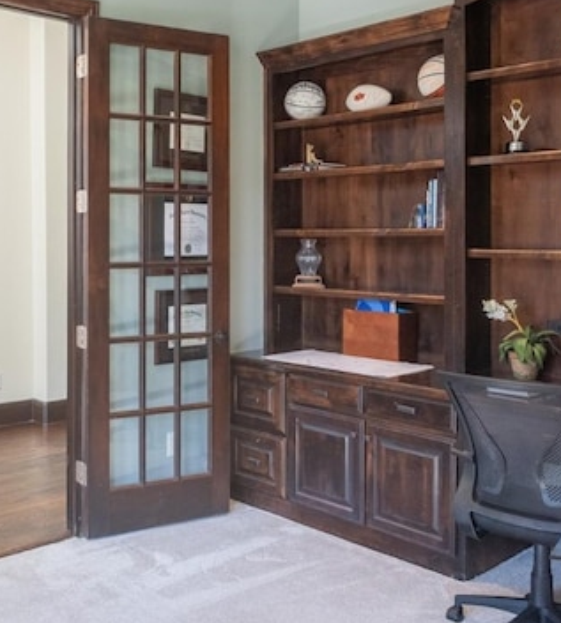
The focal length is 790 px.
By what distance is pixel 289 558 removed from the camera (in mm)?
3580

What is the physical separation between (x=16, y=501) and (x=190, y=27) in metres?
2.68

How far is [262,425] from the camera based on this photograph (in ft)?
13.5

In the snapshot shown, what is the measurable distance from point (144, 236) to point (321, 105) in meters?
1.29

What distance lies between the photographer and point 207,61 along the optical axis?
3.89 m

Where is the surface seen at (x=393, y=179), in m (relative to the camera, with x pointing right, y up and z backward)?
(0.59, 0.70, -4.21)

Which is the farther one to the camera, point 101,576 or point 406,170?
point 406,170

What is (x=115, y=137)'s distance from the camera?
3.62 metres

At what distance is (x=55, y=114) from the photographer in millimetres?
5675

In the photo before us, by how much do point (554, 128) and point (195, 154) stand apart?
167cm

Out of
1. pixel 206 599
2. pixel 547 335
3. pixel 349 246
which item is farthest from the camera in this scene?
pixel 349 246

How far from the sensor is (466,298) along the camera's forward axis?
11.9 ft

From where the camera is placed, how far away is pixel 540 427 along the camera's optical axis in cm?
276

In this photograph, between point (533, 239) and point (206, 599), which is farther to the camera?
point (533, 239)

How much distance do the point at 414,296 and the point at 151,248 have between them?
1.28 m

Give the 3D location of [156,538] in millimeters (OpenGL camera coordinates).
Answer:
(-582, -1046, -3725)

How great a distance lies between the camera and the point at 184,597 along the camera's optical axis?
3145 millimetres

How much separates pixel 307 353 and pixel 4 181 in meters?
2.85

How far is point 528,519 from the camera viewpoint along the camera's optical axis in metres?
2.84

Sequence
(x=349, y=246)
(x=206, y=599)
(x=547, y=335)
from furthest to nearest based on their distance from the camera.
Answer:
(x=349, y=246), (x=547, y=335), (x=206, y=599)

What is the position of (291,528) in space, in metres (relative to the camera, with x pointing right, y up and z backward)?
(0.04, -1.03, -3.94)

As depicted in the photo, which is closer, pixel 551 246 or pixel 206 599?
pixel 206 599

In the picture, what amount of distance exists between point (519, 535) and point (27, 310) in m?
4.15
